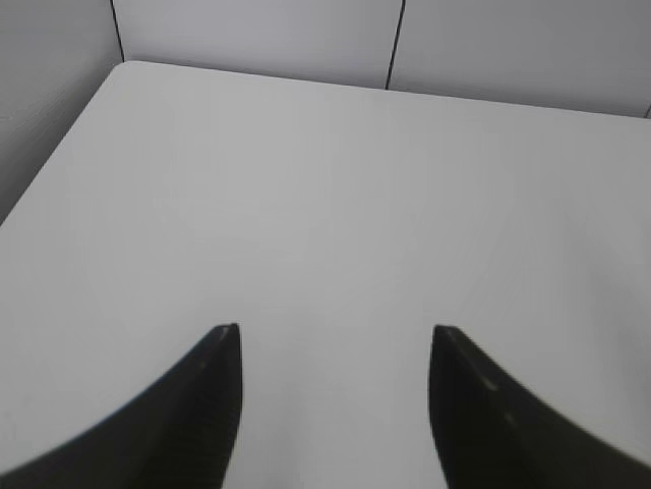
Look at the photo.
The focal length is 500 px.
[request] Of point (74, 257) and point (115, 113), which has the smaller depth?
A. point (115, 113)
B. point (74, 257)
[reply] B
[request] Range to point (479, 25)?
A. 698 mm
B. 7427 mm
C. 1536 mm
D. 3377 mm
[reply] A
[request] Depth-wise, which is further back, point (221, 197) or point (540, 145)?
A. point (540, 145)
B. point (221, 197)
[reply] A
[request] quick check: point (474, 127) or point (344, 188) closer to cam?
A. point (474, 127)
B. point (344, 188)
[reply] B
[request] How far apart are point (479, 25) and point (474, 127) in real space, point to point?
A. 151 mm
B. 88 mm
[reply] A
